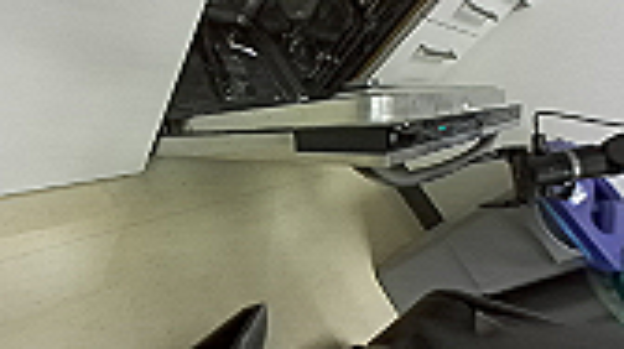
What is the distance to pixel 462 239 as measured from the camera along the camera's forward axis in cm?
101.1

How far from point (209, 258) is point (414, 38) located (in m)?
0.926

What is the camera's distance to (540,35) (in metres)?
1.182

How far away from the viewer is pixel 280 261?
1.079 m

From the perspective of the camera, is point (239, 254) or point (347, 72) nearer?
point (239, 254)

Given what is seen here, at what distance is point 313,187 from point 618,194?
0.944 metres

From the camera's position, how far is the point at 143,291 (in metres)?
0.830

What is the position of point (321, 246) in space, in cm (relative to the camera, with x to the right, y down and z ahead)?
(3.4, 25.9, 120.6)

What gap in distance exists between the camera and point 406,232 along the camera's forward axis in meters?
1.532

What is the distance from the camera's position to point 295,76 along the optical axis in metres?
1.182

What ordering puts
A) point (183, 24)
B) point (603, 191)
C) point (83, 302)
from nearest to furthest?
point (183, 24) < point (83, 302) < point (603, 191)

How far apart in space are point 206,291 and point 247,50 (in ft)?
2.519

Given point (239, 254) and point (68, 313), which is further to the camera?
point (239, 254)

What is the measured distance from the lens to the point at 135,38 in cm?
60.1

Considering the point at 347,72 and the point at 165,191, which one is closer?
the point at 165,191

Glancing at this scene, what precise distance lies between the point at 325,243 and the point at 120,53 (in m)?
0.868

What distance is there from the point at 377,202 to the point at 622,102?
0.908 metres

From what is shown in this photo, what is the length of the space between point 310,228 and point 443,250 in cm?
45.5

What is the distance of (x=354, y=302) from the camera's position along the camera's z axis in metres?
1.149

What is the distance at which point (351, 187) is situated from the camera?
149.3cm

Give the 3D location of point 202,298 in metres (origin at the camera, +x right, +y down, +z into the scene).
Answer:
(-0.289, 0.328, 0.890)

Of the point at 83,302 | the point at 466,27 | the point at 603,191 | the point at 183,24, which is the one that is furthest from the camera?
the point at 466,27

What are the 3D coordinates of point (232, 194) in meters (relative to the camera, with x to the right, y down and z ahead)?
(-0.265, 0.067, 1.124)
